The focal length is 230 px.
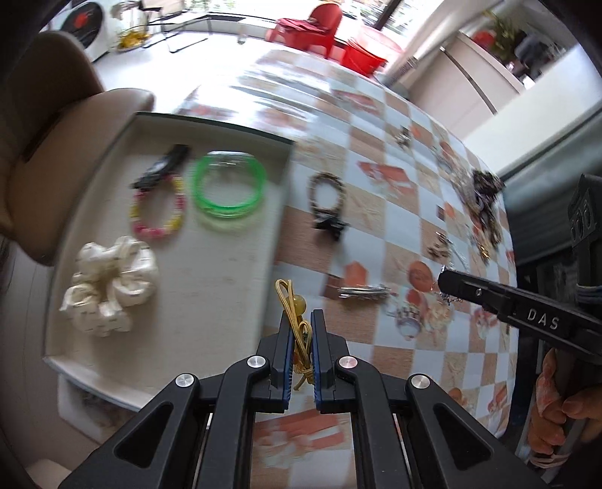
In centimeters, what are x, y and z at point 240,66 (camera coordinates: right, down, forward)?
(-11.5, -34.9, 30.4)

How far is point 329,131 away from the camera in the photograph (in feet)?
1.020

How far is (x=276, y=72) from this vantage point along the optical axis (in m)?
0.322

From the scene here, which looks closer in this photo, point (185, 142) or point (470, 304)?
point (185, 142)

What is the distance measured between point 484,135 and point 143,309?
107.9cm

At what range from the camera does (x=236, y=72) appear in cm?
29.7

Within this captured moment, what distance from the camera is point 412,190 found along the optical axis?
1.089ft

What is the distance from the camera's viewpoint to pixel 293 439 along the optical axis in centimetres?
17.9

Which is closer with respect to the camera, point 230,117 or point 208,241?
point 208,241

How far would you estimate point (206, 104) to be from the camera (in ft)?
0.854

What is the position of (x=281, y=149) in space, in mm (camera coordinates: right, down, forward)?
(-25, -124, 247)

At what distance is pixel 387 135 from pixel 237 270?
1.127ft

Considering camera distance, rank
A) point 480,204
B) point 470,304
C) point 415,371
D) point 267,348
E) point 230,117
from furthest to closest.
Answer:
point 480,204 → point 470,304 → point 230,117 → point 415,371 → point 267,348

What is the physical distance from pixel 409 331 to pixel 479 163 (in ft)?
1.807

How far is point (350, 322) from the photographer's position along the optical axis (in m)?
0.236

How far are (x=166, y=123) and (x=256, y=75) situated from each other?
20.4 cm

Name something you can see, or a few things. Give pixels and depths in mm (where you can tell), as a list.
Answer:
- amber bead (300,305)
- shallow cream tray (211,285): 200 mm
- pink-and-yellow bead bracelet (158,210)
- white scrunchie (109,285): 148 mm
- green plastic bangle (229,184)

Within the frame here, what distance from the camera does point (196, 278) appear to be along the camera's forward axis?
7.76 inches
